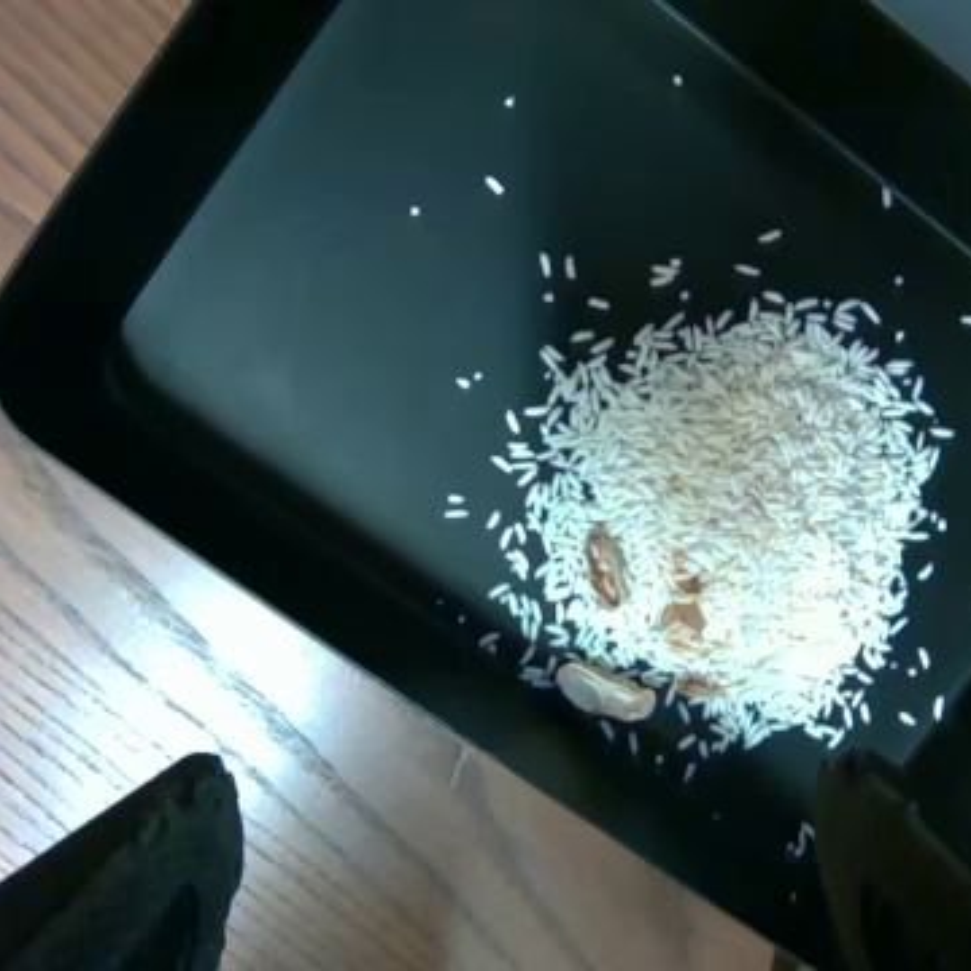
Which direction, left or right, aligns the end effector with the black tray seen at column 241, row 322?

The black tray seen at column 241, row 322 is positioned to the gripper's left.

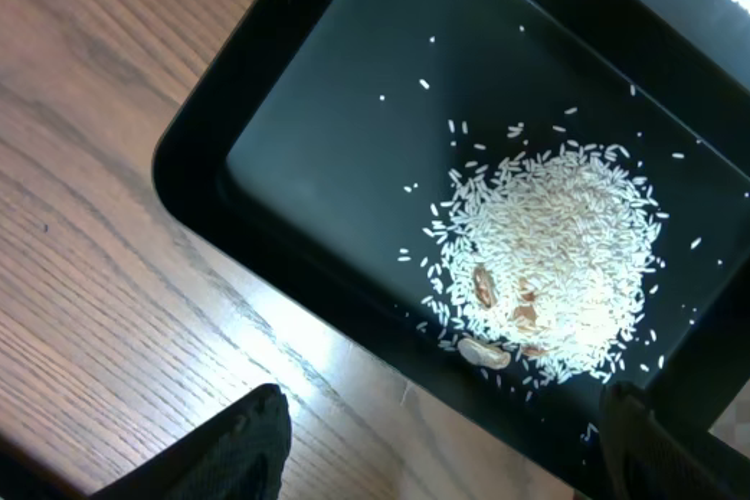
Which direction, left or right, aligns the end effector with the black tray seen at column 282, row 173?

The black tray seen at column 282, row 173 is positioned to the gripper's left.

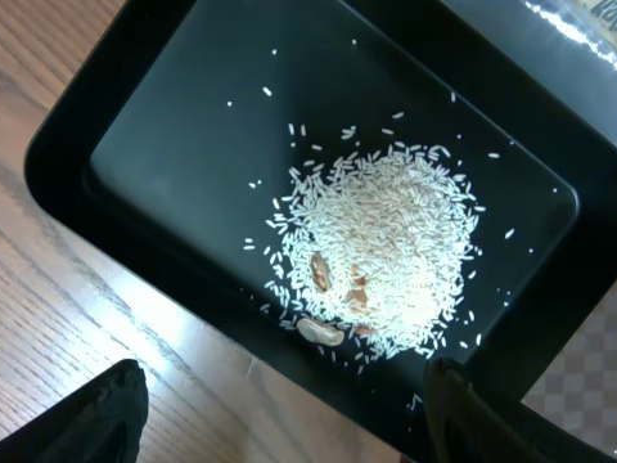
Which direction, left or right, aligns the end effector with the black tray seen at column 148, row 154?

The black tray seen at column 148, row 154 is positioned to the gripper's left.

